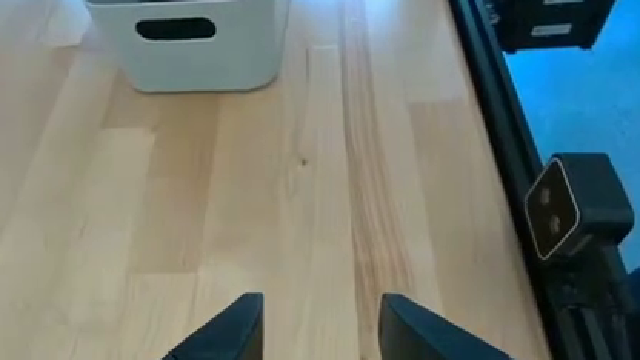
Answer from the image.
Q: How big is the sideways gap from the hand to the pale grey basket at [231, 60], and which way (cm)?
A: 3.8cm left
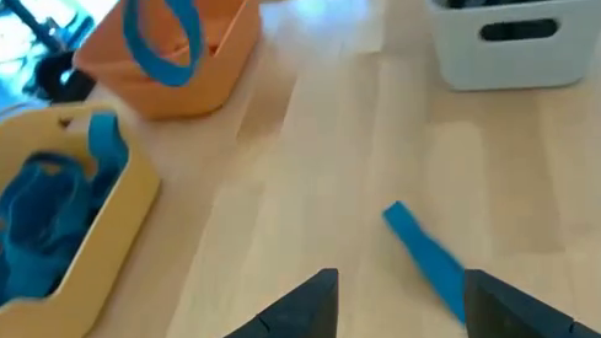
Q: How big is the sideways gap from the hand to the orange basket at [157, 101], and which way (cm)?
A: 22.0cm left
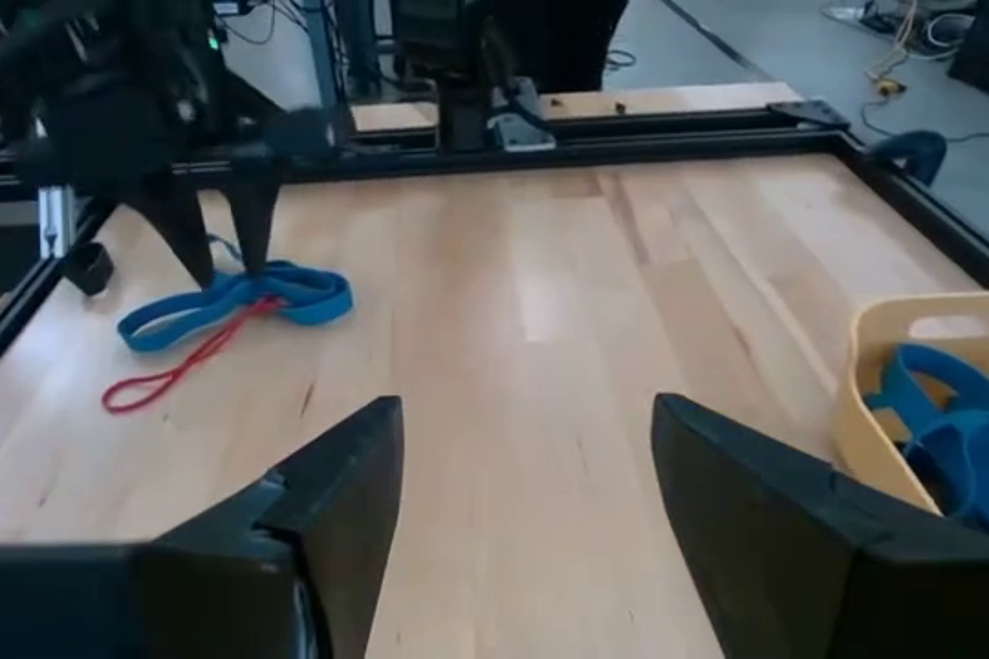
Q: How big is the sideways gap from the hand to the yellow basket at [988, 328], and which way (cm)?
A: 26.5cm right
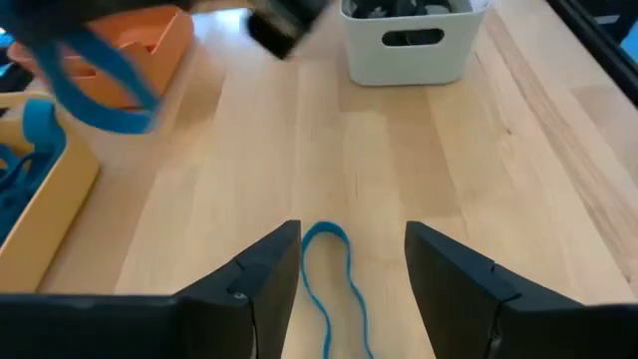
Q: How big is the sideways gap from the hand to the yellow basket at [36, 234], and which way (cm)?
A: 23.7cm left
